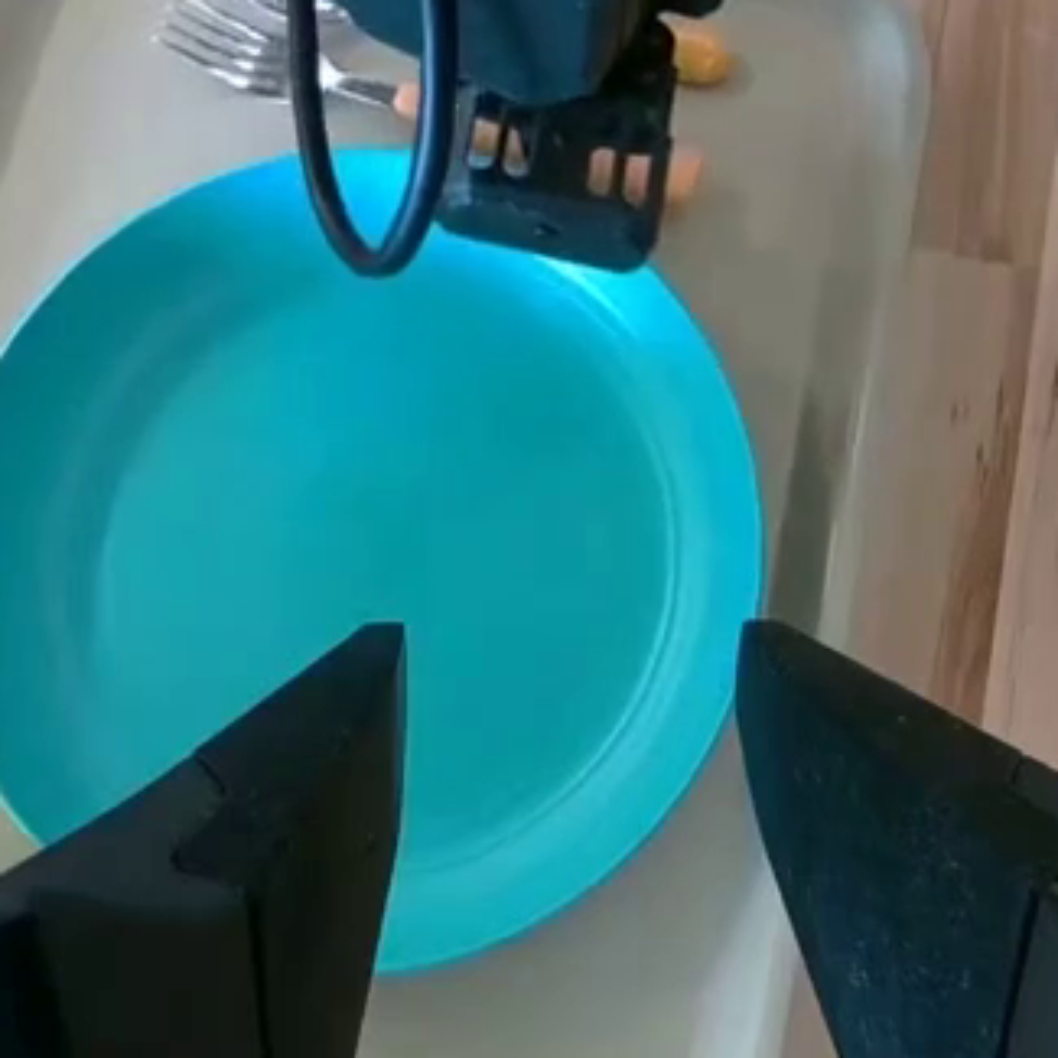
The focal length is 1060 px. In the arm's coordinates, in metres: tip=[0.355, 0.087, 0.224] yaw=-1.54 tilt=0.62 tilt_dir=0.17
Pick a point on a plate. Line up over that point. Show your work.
Plate: pixel (353, 548)
Going straight down, the gripper lands at: (596, 743)
Error right in the picture ≈ -0.077 m
Error up in the picture ≈ 0.061 m
Picture right, in the arm's axes = (cos(yaw), sin(yaw)) = (cos(-1.54), sin(-1.54)) = (0.031, -1.000)
Picture up, in the arm's axes = (-sin(yaw), cos(yaw)) = (1.000, 0.031)
Move = error right × picture right + error up × picture up = -0.077 × (0.031, -1.000) + 0.061 × (1.000, 0.031) = (0.059, 0.079) m
Target = tip + move = (0.355, 0.087) + (0.059, 0.079) = (0.414, 0.166) m
Length of the move = √(0.059² + 0.079²) = 0.099 m
Lined up before moving (within 0.02 m)? 0.099 ≥ 0.02, so no
